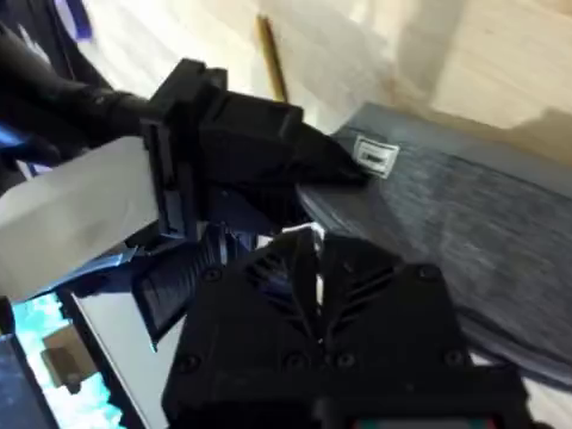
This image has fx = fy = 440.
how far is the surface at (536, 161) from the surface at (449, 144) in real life 4.6 cm
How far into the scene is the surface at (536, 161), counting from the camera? 21.0 cm
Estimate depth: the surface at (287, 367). 10.9 cm
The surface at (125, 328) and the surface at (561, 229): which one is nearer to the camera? The surface at (561, 229)
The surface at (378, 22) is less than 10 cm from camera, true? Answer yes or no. No
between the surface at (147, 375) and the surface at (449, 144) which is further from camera The surface at (147, 375)
